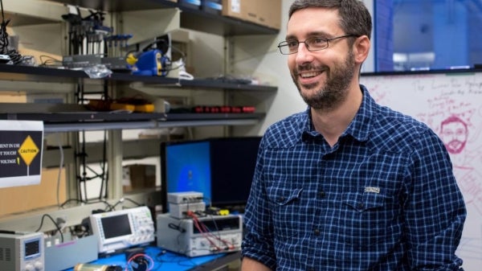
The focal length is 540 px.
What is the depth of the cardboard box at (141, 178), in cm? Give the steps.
Edges: (122, 178), (155, 178)
Physical size: about 19.5 cm
Size in pixels = 155 - 122 = 33 px
Distance from the camera = focal length * physical size / size in pixels = 540 * 19.5 / 33 = 319.1 cm
